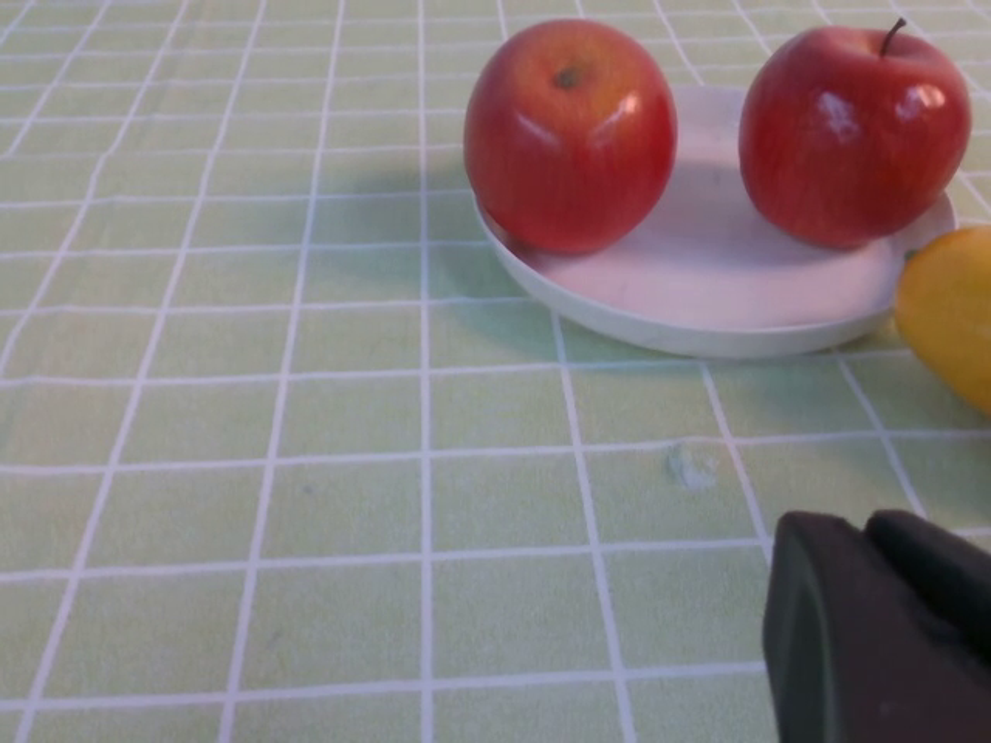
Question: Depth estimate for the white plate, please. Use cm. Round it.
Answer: 36

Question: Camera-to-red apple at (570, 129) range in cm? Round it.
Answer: 32

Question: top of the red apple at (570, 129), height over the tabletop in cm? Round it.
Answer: 8

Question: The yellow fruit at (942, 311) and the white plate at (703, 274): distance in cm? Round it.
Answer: 10

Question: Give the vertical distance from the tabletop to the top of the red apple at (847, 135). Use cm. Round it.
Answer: 8

